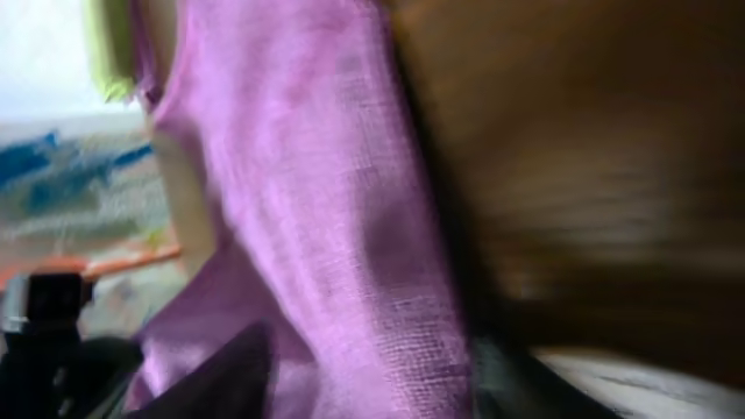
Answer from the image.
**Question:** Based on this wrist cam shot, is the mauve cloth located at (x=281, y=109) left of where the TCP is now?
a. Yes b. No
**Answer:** a

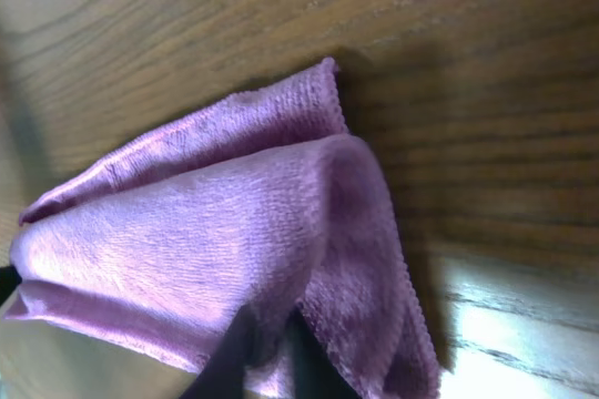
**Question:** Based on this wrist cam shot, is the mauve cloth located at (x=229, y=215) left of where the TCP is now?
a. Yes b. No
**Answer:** a

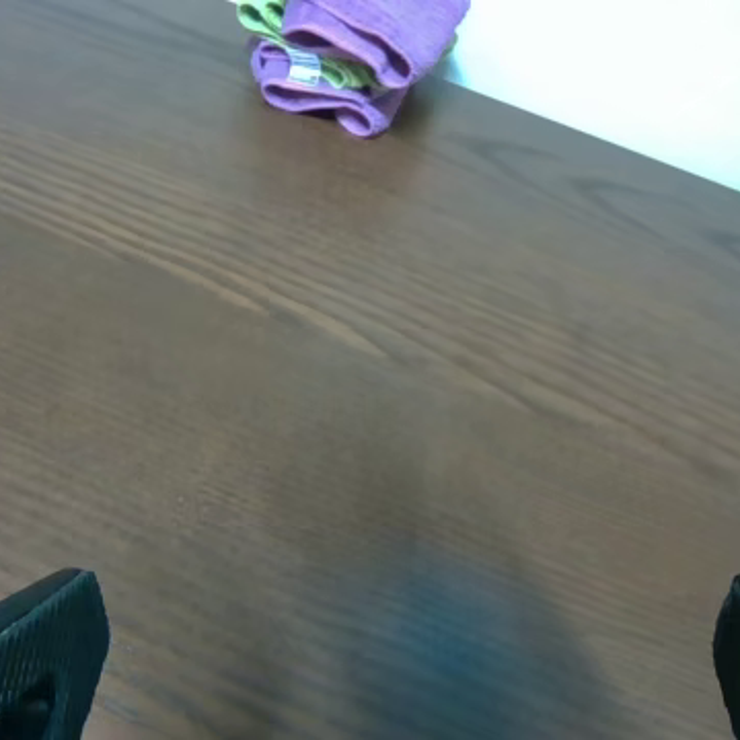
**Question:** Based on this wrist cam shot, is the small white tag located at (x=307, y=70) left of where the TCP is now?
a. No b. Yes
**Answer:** b

